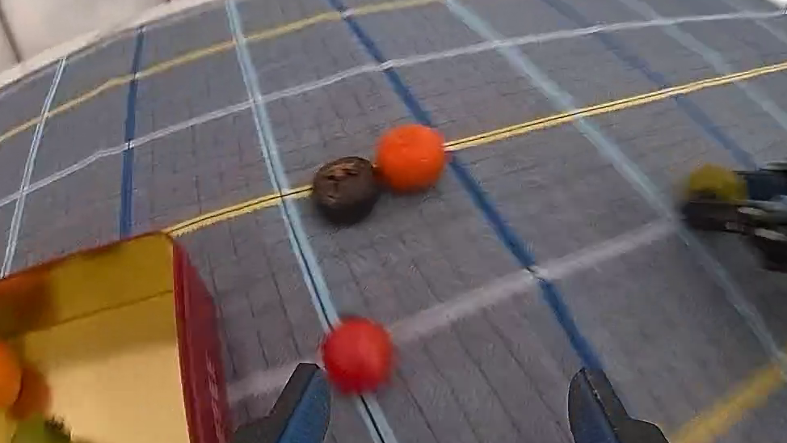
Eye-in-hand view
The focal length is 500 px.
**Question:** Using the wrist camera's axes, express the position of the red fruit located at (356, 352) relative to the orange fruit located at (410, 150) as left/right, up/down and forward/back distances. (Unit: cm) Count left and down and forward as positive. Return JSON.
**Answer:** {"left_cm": 1.7, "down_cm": 9.5, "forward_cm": -7.1}

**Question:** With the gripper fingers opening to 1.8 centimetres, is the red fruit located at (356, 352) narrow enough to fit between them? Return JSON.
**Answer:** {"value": false}

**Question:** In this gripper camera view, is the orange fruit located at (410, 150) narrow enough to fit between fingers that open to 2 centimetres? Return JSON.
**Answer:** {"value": false}

